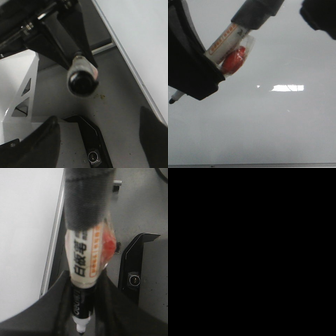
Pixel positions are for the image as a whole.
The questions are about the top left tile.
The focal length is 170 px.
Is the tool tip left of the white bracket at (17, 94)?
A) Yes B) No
B)
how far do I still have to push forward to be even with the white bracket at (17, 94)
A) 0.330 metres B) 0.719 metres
A)
